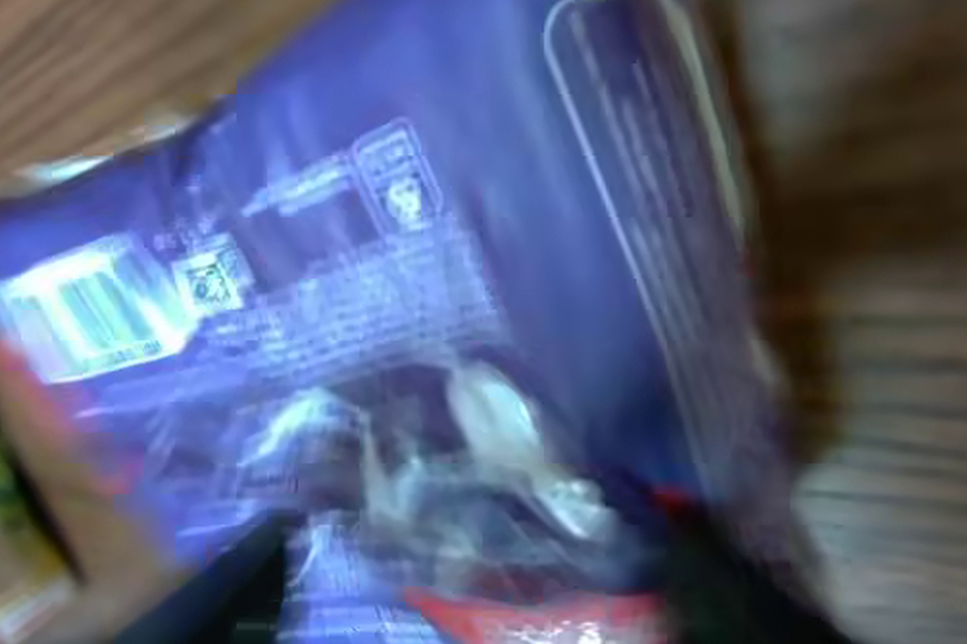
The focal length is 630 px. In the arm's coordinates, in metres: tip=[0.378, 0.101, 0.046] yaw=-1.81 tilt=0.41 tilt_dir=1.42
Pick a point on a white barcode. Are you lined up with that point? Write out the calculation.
White barcode: at (87, 308)
Spot straight below the gripper: (543, 425)
Offset right in the image ≈ -0.146 m
Offset up in the image ≈ -0.009 m, after correcting for the viewing angle (in raw pixels, the point is above the landing spot)
Image right, in the arm's axes = (cos(yaw), sin(yaw)) = (cos(-1.81), sin(-1.81)) = (-0.237, -0.972)
Image up, in the arm's axes = (-sin(yaw), cos(yaw)) = (0.972, -0.237)
Move = offset right × image right + offset up × image up = -0.146 × (-0.237, -0.972) + (-0.009) × (0.972, -0.237) = (0.026, 0.144) m
Target = tip + move = (0.378, 0.101) + (0.026, 0.144) = (0.404, 0.245) m
Length of the move = √(0.026² + 0.144²) = 0.146 m
Lined up (within 0.02 m)? 0.146 ≥ 0.02, so no
